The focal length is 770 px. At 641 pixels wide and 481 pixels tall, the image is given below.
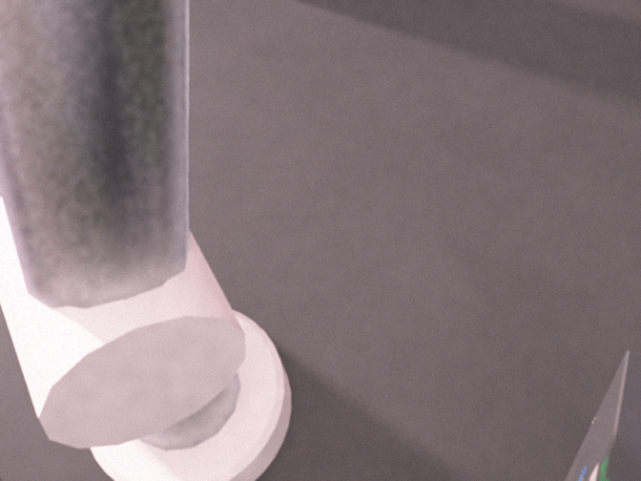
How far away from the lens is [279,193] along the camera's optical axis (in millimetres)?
598

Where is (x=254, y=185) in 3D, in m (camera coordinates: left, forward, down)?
(0.052, 0.605, -0.043)

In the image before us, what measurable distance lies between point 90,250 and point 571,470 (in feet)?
0.918

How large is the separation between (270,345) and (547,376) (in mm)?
178

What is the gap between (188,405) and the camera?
1.255 feet

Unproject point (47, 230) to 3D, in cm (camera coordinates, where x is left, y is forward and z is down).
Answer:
(10.2, 28.7, -0.4)

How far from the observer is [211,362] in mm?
362

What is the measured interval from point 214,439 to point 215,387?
3.57 inches

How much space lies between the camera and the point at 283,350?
0.524 meters

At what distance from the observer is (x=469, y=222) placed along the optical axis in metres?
0.560

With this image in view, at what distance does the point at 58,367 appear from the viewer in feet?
1.034

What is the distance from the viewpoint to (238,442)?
18.00 inches

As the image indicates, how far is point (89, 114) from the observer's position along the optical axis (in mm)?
245

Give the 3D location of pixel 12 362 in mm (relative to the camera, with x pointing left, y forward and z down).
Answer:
(218, 548, 86)

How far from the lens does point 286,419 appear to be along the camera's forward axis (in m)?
0.485
